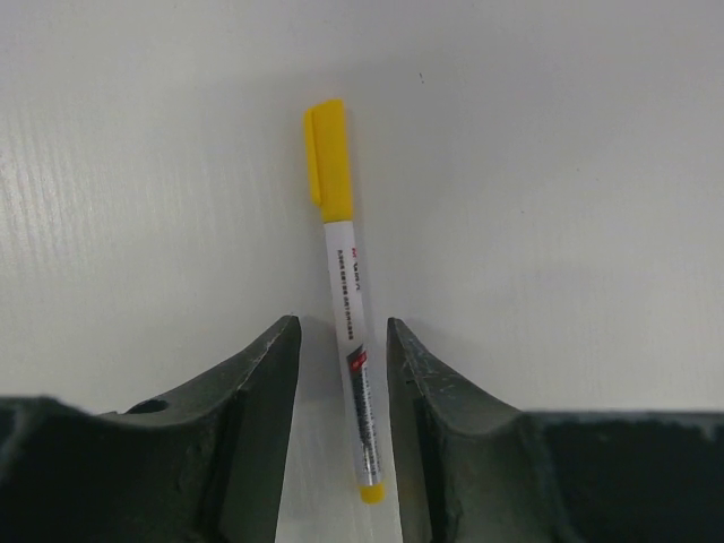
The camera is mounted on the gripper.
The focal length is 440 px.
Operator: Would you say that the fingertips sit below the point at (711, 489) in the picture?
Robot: No.
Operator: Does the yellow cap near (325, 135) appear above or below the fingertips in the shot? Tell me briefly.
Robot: The yellow cap near (325, 135) appears above the fingertips in the shot.
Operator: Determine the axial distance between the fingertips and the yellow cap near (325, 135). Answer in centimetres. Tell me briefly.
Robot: Still 5.0 centimetres.
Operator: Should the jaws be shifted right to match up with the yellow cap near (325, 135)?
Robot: No.
